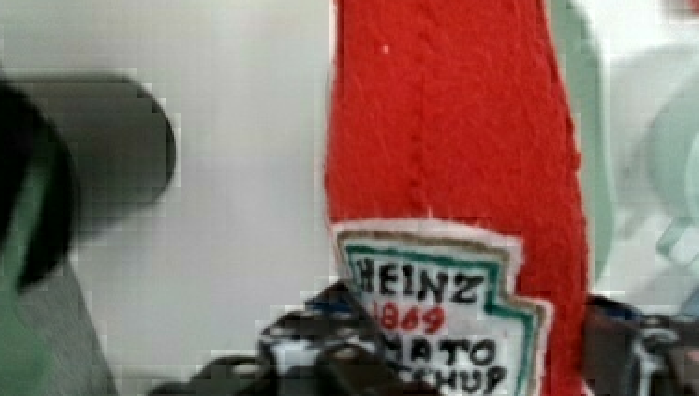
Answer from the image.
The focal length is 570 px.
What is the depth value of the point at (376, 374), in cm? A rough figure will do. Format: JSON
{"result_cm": 10}
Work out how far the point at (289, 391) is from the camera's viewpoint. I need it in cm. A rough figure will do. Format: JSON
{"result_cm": 11}
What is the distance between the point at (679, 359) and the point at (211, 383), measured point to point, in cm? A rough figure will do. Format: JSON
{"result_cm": 9}
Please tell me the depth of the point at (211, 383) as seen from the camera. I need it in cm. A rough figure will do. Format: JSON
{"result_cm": 10}
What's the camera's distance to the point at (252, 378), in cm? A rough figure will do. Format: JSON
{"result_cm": 10}
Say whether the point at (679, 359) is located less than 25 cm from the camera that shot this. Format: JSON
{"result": true}
